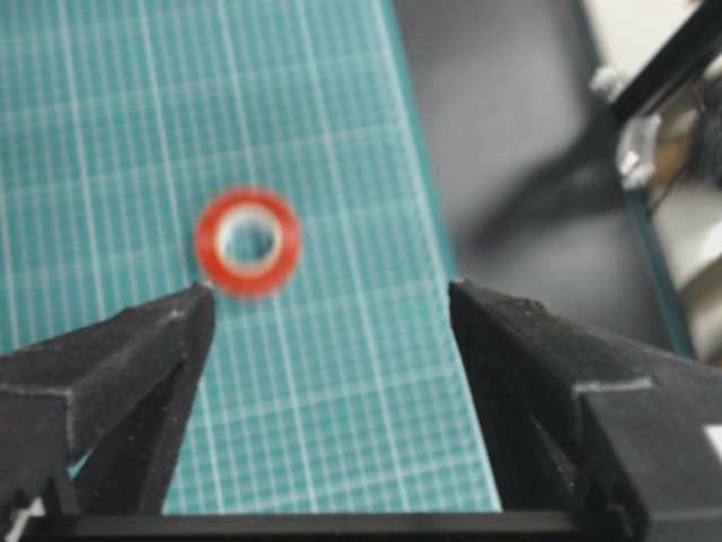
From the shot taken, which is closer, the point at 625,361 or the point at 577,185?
the point at 625,361

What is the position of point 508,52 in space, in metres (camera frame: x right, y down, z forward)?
(0.105, -0.140, 0.470)

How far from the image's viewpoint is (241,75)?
0.46 meters

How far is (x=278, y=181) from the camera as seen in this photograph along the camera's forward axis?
44.1 cm

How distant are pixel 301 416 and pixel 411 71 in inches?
8.97

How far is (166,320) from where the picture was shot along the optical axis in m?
0.13

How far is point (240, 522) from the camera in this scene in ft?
0.29

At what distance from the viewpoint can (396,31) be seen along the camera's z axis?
468 millimetres

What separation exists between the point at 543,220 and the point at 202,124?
220mm

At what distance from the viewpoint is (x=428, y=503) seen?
0.40 m

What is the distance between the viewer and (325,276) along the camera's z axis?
1.407 ft

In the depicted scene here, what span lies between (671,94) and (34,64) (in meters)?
0.39

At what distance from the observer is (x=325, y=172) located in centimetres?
44.4

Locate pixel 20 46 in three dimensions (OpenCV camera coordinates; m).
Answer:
(-0.207, -0.139, 0.452)

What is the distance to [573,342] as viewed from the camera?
11.4 centimetres

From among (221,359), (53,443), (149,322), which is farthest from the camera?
(221,359)

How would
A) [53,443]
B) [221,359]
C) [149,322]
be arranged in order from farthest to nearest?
[221,359]
[149,322]
[53,443]

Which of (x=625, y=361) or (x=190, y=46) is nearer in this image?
(x=625, y=361)

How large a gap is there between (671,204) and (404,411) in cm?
21.4

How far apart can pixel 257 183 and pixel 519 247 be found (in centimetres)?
16.5

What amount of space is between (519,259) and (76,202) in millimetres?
271

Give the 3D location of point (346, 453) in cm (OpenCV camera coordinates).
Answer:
(0.0, 10.5, 40.5)

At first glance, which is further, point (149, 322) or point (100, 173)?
point (100, 173)
